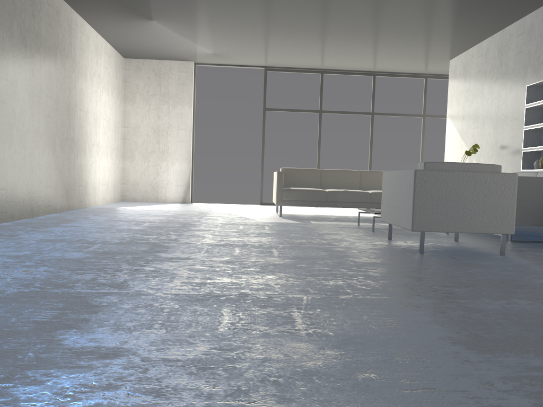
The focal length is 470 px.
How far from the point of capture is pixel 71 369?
46.5 inches

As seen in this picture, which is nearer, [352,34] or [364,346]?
[364,346]

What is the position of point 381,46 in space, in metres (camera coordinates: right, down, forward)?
(1.62, -2.32, 6.97)

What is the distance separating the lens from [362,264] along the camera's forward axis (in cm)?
281

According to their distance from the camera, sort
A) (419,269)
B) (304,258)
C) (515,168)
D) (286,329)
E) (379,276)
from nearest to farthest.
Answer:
(286,329), (379,276), (419,269), (304,258), (515,168)

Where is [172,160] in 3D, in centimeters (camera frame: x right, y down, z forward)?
(-176, -76, 833)

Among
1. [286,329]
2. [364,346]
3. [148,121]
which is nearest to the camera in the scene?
[364,346]

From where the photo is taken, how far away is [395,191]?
372cm

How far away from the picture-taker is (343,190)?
20.1 ft

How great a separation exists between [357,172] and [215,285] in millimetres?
4861

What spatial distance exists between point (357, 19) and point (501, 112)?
2.18 meters

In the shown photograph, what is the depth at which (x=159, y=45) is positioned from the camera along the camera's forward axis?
729 centimetres

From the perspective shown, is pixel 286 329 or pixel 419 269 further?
pixel 419 269

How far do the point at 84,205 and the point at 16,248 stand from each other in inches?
143

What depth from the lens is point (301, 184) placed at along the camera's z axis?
6.66 metres

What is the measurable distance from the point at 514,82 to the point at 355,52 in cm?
246

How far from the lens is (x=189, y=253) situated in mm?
2993

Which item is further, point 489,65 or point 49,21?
point 489,65

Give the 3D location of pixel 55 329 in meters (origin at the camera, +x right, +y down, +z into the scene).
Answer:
(-0.67, 0.39, 1.47)

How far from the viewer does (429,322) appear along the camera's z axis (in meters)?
1.68

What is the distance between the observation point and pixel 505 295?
213 cm

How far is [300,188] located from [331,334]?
15.2 ft

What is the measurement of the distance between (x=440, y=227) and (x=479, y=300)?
1.35 m
